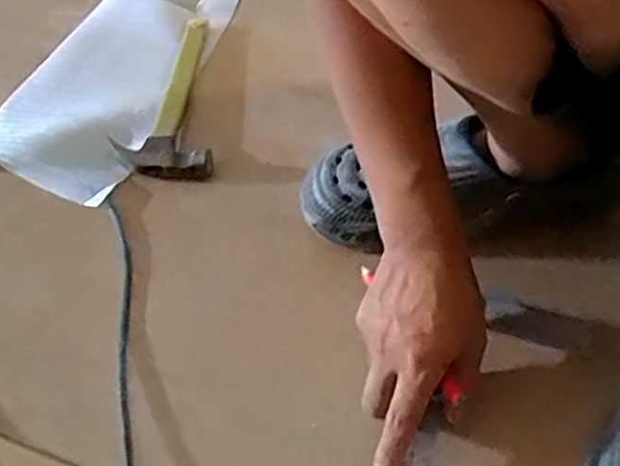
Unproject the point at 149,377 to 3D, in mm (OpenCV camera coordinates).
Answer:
(-135, 120, 539)

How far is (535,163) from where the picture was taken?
1.696ft

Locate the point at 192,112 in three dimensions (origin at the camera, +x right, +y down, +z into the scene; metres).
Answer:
(-0.138, -0.142, 0.725)

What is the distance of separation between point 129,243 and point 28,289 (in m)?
0.102

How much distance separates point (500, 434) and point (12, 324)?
432 mm

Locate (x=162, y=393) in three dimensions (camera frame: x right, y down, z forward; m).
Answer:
(-0.123, 0.132, 0.534)

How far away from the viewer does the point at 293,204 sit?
65.8cm

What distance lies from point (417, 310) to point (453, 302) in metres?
0.027

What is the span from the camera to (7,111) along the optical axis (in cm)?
75.0

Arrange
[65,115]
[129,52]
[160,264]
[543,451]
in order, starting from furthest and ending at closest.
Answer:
[129,52]
[65,115]
[160,264]
[543,451]

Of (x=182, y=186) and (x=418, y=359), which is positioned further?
(x=182, y=186)

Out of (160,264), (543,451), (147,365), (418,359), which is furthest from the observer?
(160,264)

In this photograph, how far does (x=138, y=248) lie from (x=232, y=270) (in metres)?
0.097

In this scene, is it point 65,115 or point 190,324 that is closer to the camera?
point 190,324

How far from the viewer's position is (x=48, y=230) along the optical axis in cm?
64.6

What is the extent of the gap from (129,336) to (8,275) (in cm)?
15.0

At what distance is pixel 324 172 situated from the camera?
586mm

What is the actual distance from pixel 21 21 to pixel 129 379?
0.641 m

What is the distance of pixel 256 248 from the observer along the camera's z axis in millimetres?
634

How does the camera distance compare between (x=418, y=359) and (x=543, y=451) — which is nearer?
(x=418, y=359)

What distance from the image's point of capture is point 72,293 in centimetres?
62.3

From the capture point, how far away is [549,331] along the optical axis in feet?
1.689

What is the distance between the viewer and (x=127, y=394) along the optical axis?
528mm
